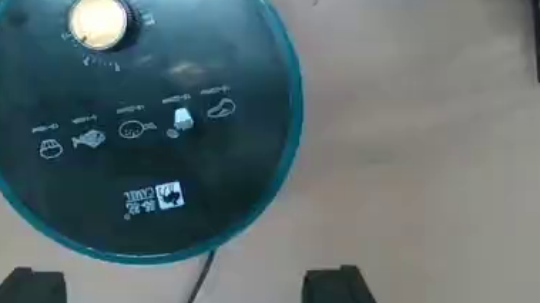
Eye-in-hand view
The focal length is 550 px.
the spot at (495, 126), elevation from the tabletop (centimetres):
0.0
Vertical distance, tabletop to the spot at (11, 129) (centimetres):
26.1
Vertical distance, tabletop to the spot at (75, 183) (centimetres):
26.2
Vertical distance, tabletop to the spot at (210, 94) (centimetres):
26.0
